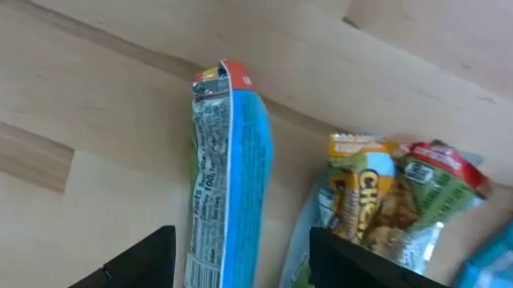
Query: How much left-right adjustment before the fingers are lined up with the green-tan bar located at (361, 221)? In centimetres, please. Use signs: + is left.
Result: -4.8
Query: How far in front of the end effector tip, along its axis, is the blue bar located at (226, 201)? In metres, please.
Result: 0.011
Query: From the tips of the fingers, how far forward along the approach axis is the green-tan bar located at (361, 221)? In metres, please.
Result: 0.018
